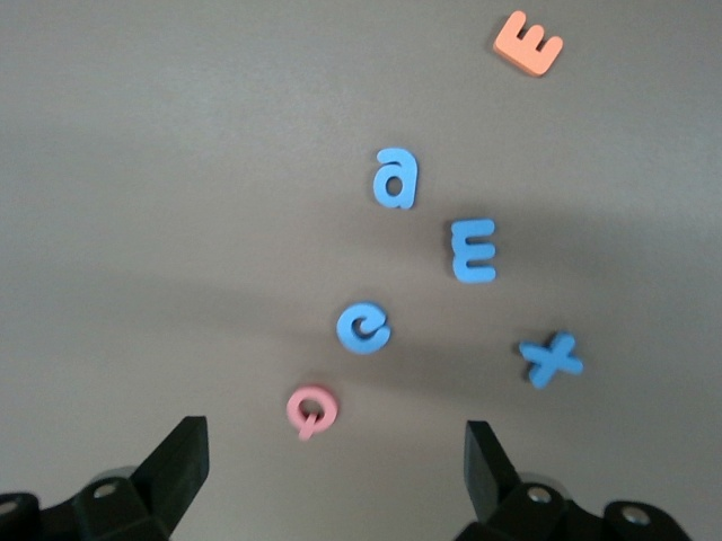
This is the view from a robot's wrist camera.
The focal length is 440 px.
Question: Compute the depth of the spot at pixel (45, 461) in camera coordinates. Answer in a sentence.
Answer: From the viewpoint of this photo, the spot at pixel (45, 461) is 322 millimeters away.

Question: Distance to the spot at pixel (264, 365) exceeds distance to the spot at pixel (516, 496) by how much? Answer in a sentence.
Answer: The additional distance from the camera to the spot at pixel (264, 365), beyond the spot at pixel (516, 496), is 186 millimeters.

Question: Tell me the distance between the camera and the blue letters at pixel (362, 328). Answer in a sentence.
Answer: The blue letters at pixel (362, 328) are at a depth of 274 millimeters.

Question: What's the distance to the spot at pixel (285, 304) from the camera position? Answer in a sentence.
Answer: The spot at pixel (285, 304) is at a depth of 279 millimeters.

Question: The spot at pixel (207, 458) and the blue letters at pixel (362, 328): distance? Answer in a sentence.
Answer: The spot at pixel (207, 458) and the blue letters at pixel (362, 328) sit about 138 millimeters from each other.

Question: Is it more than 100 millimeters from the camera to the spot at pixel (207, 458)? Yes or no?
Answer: yes

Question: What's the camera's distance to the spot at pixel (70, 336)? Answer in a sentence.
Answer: The distance from the camera to the spot at pixel (70, 336) is 296 millimeters.

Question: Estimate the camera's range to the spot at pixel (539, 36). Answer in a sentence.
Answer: Measured from the camera, the spot at pixel (539, 36) is 225 millimeters away.

